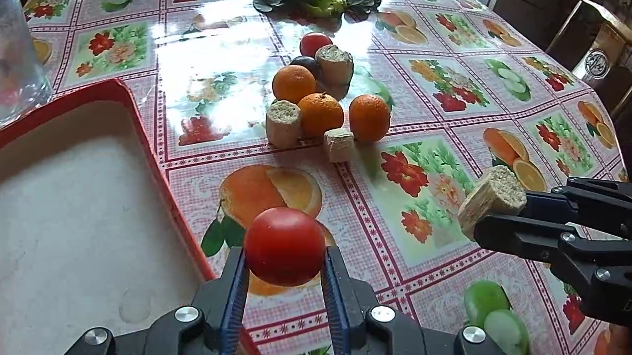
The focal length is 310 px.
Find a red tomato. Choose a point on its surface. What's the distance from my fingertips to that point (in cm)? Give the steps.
Where the fingertips would meet: pixel (282, 256), depth ≈ 13.1 cm
Red tomato: pixel (283, 241), depth ≈ 10.6 cm
Ahead = object depth - fingertip depth = 10.6 - 13.1 = -2.5 cm
Right of the fingertips ≈ 0.0 cm
Down from the fingertips ≈ -1.2 cm
Total distance = √(ahead² + right² + down²) = √((-2.5)² + 0.0² + (-1.2)²) = 2.8 cm
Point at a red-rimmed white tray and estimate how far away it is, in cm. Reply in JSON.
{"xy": [58, 232], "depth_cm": 16.1}
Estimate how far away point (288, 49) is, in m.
0.306
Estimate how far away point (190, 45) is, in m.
0.297
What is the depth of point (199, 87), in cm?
25.8
